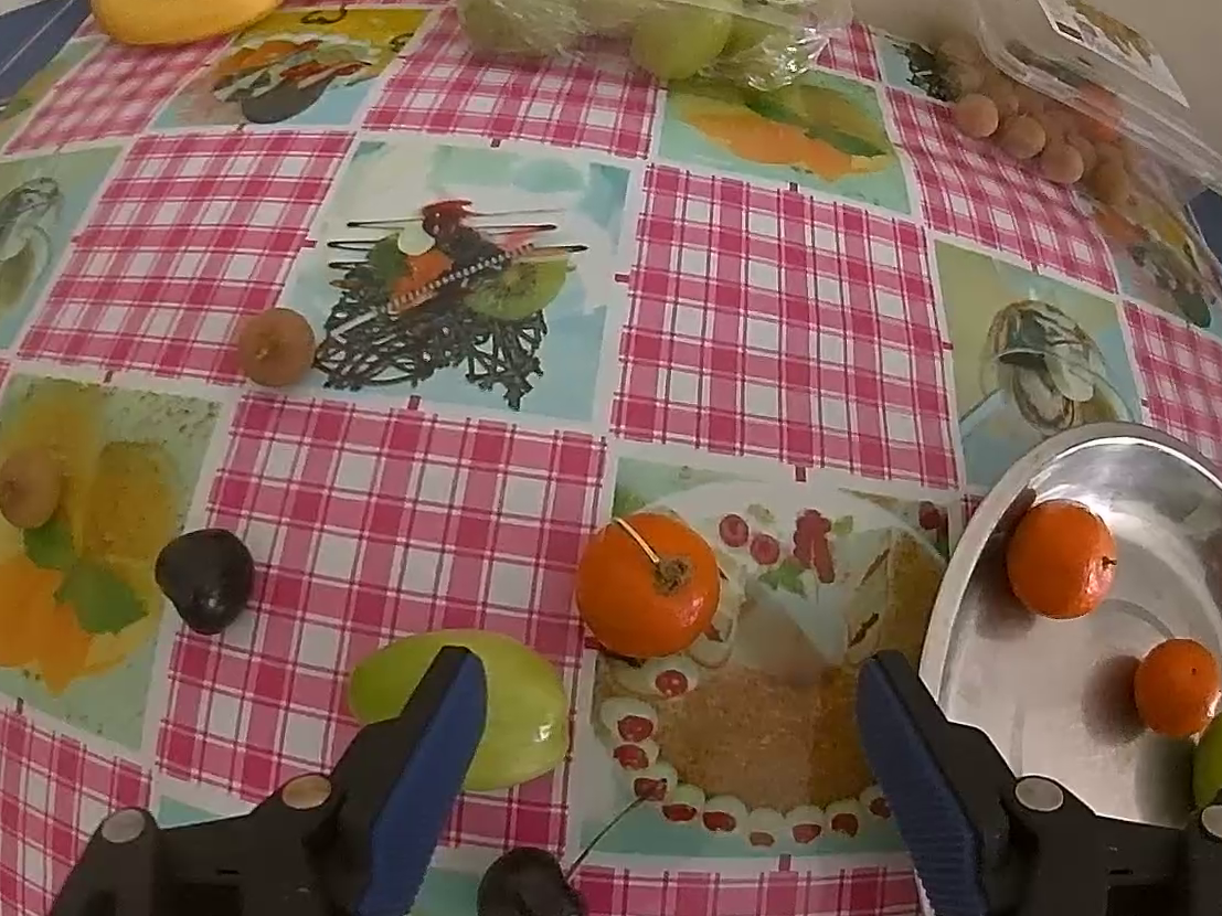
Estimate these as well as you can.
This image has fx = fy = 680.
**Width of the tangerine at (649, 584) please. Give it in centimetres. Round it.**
about 4 centimetres

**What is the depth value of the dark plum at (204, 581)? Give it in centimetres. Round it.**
about 15 centimetres

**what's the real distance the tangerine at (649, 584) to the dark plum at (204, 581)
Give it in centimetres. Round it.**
about 12 centimetres

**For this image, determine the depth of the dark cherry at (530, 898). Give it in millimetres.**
about 136 millimetres

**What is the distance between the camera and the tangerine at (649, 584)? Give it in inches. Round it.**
about 6 inches

